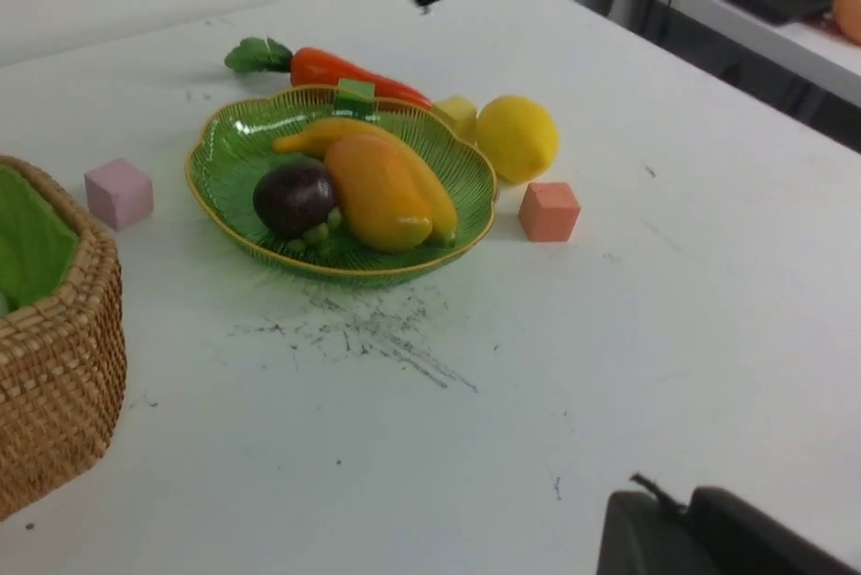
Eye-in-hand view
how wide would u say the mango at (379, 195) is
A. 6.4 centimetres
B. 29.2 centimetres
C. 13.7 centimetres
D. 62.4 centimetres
A
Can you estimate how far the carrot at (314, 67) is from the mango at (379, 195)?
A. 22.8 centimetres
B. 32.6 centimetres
A
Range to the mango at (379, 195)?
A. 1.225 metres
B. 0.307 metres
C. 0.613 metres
C
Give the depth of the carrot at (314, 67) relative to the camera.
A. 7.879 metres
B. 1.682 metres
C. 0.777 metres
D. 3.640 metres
C
